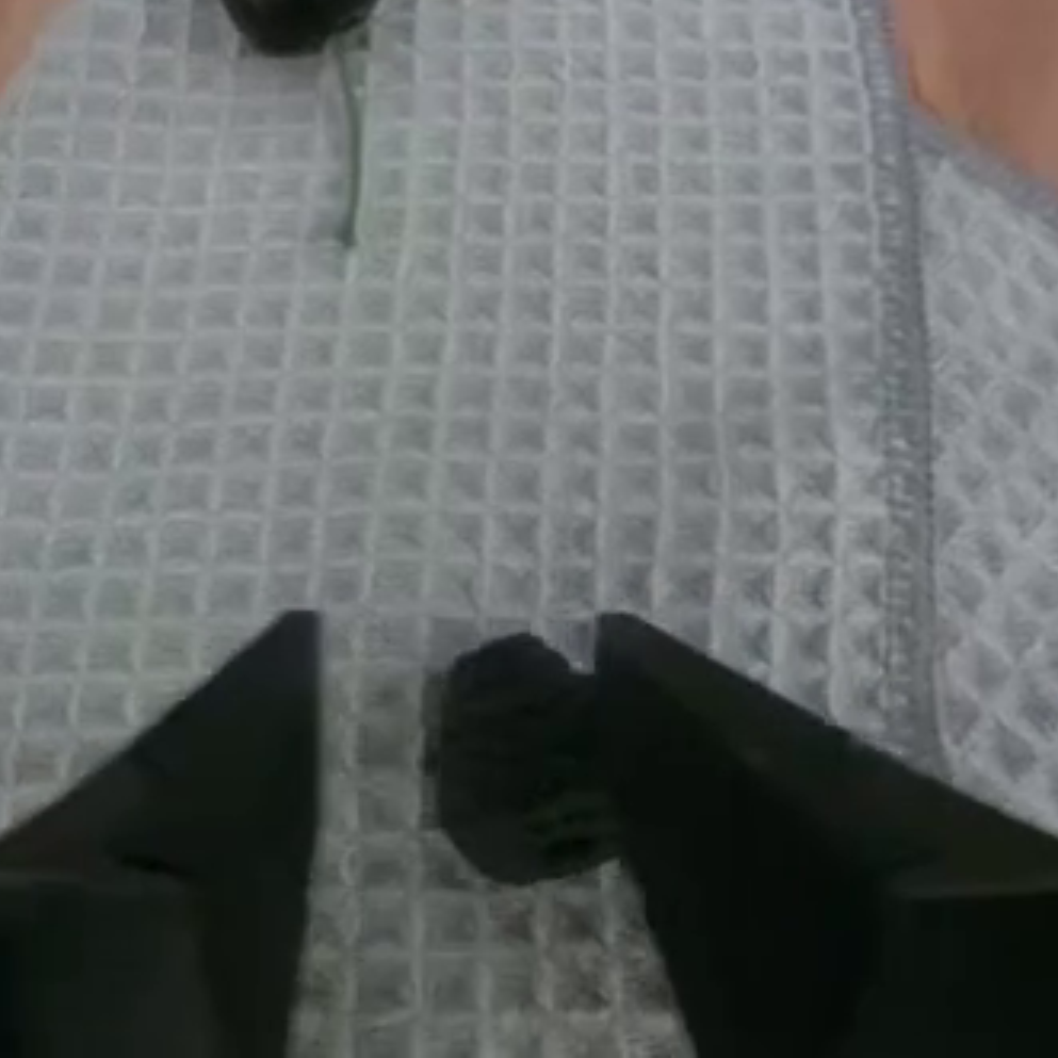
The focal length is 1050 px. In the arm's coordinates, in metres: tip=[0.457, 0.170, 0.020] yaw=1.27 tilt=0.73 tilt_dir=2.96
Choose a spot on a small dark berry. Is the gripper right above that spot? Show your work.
Small dark berry: pixel (522, 755)
Spot straight below the gripper: (487, 668)
Offset right in the picture ≈ 0.003 m
Offset up in the picture ≈ -0.010 m
Picture right, in the arm's axes = (cos(yaw), sin(yaw)) = (cos(1.27), sin(1.27)) = (0.296, 0.955)
Picture up, in the arm's axes = (-sin(yaw), cos(yaw)) = (-0.955, 0.296)
Move = offset right × picture right + offset up × picture up = 0.003 × (0.296, 0.955) + (-0.010) × (-0.955, 0.296) = (0.010, 0.000) m
Target = tip + move = (0.457, 0.170) + (0.010, 0.000) = (0.467, 0.170) m
Distance to move = √(0.010² + 0.000²) = 0.010 m
Lined up (within 0.02 m)? 0.010 < 0.02, so yes
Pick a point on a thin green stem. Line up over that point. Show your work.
Thin green stem: pixel (356, 167)
Spot straight below the gripper: (487, 668)
Offset right in the picture ≈ -0.016 m
Offset up in the picture ≈ 0.073 m
Picture right, in the arm's axes = (cos(yaw), sin(yaw)) = (cos(1.27), sin(1.27)) = (0.296, 0.955)
Picture up, in the arm's axes = (-sin(yaw), cos(yaw)) = (-0.955, 0.296)
Move = offset right × picture right + offset up × picture up = -0.016 × (0.296, 0.955) + 0.073 × (-0.955, 0.296) = (-0.074, 0.006) m
Target = tip + move = (0.457, 0.170) + (-0.074, 0.006) = (0.383, 0.176) m
Distance to move = √((-0.074)² + 0.006²) = 0.074 m
Lined up before moving (within 0.02 m)? 0.074 ≥ 0.02, so no
